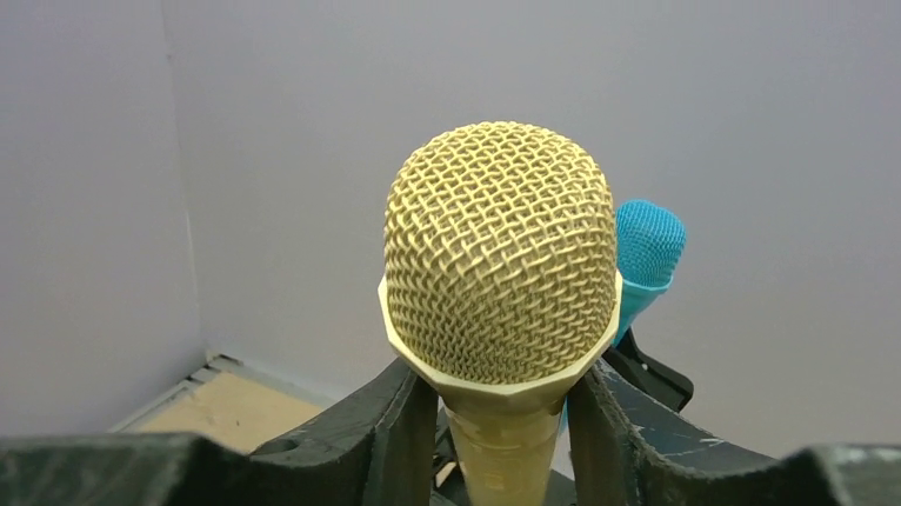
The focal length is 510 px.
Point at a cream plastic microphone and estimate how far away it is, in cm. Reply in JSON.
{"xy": [502, 283], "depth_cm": 8.6}
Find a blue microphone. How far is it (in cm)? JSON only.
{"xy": [648, 226], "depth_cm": 25.8}
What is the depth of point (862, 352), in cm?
45.3
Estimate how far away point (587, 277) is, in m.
0.092
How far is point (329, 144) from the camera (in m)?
0.545
